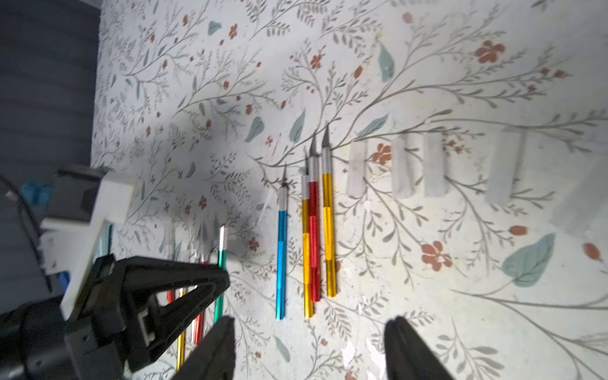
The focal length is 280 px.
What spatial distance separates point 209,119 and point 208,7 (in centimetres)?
14.4

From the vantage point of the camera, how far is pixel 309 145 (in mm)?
259

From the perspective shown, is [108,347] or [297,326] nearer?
[108,347]

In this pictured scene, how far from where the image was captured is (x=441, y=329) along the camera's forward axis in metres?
0.19

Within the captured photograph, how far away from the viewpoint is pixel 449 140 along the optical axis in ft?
0.60

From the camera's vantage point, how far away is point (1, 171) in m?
0.59

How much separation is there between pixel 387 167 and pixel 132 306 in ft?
0.68

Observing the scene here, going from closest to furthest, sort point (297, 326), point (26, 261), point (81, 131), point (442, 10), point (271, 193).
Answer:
point (442, 10) → point (297, 326) → point (271, 193) → point (26, 261) → point (81, 131)

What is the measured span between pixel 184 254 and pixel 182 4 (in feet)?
1.12

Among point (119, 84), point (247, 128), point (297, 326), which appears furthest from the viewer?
point (119, 84)

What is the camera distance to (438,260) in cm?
18.8

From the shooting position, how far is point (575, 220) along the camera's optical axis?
0.475 ft

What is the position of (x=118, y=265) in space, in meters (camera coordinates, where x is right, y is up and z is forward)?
(-0.147, -0.055, 0.235)

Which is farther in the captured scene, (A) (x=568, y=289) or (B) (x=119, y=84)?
(B) (x=119, y=84)

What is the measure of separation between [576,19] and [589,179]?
0.265 feet

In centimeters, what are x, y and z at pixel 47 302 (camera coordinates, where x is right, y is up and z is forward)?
(-18.5, -7.5, 21.8)

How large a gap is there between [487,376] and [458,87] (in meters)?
0.17

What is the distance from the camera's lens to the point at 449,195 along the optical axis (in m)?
0.18

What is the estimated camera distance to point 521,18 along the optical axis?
15.8 cm

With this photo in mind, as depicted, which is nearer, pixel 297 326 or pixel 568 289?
pixel 568 289

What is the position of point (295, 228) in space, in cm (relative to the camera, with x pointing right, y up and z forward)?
(-0.8, -3.2, 26.8)

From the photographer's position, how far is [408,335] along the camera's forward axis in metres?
0.08

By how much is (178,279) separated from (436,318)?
19.3 centimetres
